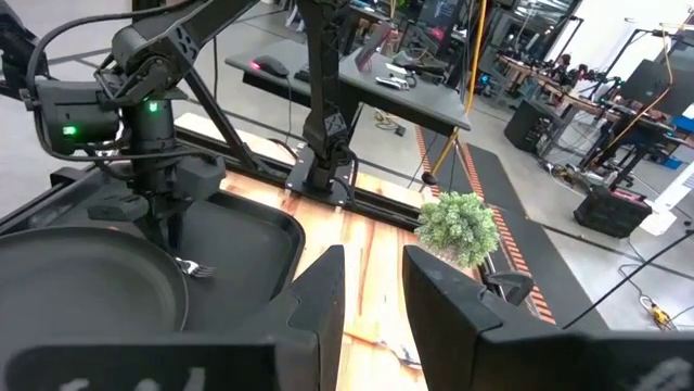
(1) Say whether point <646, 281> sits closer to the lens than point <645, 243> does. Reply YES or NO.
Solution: YES
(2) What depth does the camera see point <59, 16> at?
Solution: Close to 10.7 ft.
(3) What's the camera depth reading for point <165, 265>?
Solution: I'd say 1.5 ft.
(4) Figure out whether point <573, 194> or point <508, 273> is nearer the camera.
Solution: Point <508, 273>, I think.
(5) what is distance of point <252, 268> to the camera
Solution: 1.7 ft.
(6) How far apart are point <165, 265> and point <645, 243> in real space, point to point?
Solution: It comes to 14.4 ft.
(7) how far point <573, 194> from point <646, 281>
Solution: About 4.4 ft apart.
